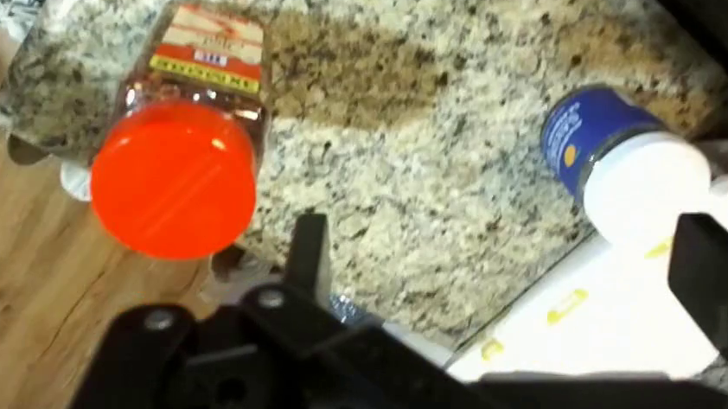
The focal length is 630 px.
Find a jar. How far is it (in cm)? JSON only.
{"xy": [179, 157], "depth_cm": 21.2}
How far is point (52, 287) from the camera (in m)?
1.46
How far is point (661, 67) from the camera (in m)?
0.39
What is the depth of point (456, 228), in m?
0.42
